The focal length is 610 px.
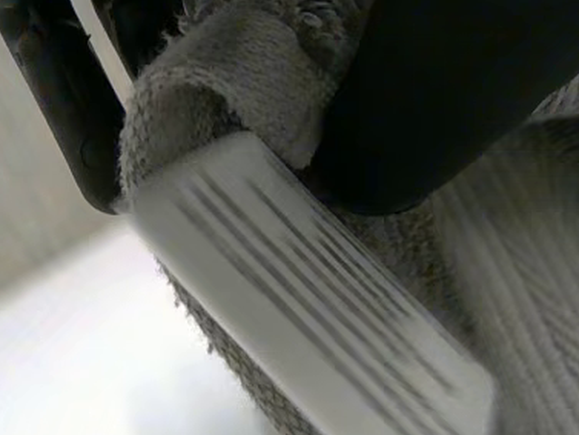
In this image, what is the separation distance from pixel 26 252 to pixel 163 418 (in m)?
0.29

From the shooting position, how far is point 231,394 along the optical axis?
14.46 inches

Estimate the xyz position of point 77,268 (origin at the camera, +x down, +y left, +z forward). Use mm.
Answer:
(48, 203, 577)

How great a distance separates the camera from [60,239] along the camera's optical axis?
59.2 centimetres

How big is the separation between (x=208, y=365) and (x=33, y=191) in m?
0.28

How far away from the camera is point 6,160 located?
0.55 meters

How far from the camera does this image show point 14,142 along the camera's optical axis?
0.55 m

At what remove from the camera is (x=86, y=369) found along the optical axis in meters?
0.44

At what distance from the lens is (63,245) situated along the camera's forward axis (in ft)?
1.95

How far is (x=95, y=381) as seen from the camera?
428 millimetres

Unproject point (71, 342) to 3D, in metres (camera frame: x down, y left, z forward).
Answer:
(0.098, 0.173, 0.480)

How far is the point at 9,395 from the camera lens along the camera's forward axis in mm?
454

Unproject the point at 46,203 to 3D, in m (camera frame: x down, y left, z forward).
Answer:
(-0.014, 0.234, 0.578)

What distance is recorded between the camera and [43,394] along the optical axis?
1.442ft

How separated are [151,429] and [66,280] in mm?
242
